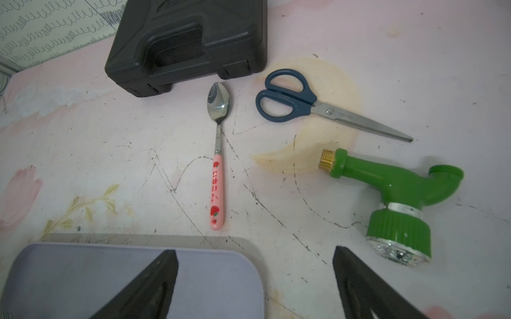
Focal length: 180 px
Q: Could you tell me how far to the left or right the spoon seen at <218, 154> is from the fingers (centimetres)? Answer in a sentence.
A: With respect to the gripper tips, the lateral displacement of the spoon seen at <218, 154> is 4.5 centimetres to the left.
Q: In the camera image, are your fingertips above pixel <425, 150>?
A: No.
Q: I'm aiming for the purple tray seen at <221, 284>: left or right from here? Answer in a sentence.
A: In the photo, the purple tray seen at <221, 284> is found to the left of the gripper.
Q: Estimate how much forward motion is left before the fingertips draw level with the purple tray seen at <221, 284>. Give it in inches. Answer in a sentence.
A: The approach-axis offset between the TCP and the purple tray seen at <221, 284> is 1.8 inches.
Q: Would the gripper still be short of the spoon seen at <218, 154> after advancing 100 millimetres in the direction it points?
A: yes
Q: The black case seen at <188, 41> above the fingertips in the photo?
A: Yes.
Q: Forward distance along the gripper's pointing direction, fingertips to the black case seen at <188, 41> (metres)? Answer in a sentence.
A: The approach-axis offset between the TCP and the black case seen at <188, 41> is 0.222 metres.
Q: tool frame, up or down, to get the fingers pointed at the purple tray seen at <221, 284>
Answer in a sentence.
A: In gripper coordinates, the vertical direction toward the purple tray seen at <221, 284> is down.
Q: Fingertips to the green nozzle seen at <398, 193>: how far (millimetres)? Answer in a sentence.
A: Distance from the claw tips to the green nozzle seen at <398, 193> is estimated at 129 millimetres.
